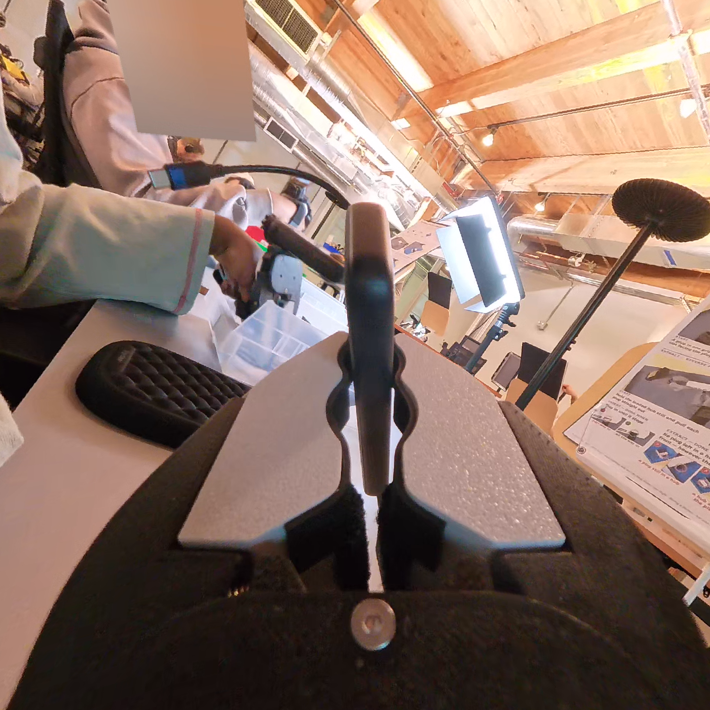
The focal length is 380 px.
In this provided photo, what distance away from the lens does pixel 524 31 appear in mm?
3118

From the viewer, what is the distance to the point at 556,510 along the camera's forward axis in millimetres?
67

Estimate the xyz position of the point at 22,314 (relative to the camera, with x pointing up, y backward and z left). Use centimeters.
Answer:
(3.6, -36.5, 30.3)

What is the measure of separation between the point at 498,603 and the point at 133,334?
16.76 inches

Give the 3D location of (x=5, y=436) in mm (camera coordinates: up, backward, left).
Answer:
(-34, -167, 146)

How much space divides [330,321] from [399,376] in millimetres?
689

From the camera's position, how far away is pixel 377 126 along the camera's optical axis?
183.83 inches

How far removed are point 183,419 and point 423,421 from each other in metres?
0.235

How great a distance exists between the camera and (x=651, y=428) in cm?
49.5

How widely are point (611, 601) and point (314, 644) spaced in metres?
0.043

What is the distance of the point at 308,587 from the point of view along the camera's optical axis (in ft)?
0.699

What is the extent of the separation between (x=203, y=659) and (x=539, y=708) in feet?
0.130

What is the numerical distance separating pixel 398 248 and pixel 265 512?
4.743 ft

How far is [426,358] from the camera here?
0.110 meters

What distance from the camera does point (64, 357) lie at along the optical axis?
0.294 metres

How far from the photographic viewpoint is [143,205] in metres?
0.408

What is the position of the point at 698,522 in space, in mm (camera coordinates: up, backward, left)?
(-186, -403, -382)

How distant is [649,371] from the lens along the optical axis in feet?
1.798
